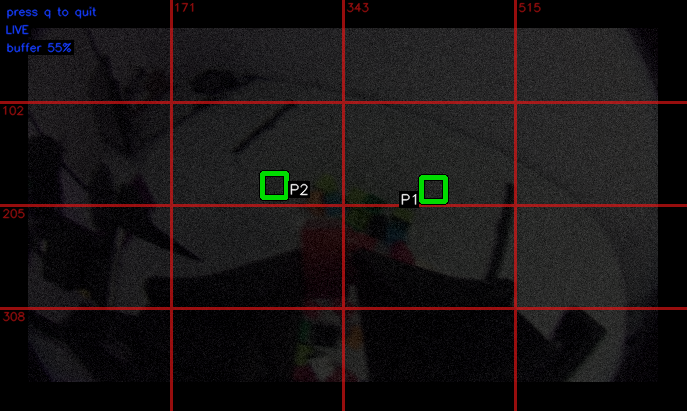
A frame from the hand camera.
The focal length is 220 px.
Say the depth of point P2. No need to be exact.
~30 cm

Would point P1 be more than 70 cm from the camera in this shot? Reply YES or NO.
NO

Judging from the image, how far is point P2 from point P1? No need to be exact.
~22 cm

